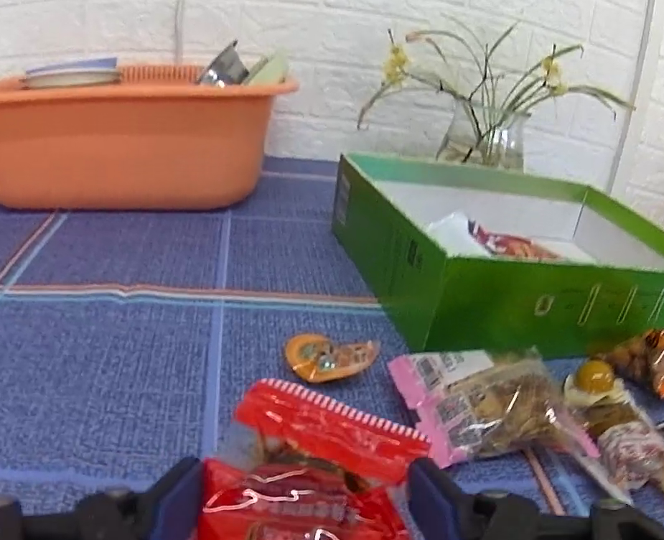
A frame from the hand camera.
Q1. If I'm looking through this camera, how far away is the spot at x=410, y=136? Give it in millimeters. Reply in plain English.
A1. The camera is 715 mm from the spot at x=410, y=136.

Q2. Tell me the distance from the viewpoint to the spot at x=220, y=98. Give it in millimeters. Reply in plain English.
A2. The depth is 405 mm.

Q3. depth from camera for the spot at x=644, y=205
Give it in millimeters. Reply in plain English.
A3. 801 mm.

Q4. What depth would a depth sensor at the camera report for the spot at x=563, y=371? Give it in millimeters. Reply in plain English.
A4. Somewhere near 312 mm.

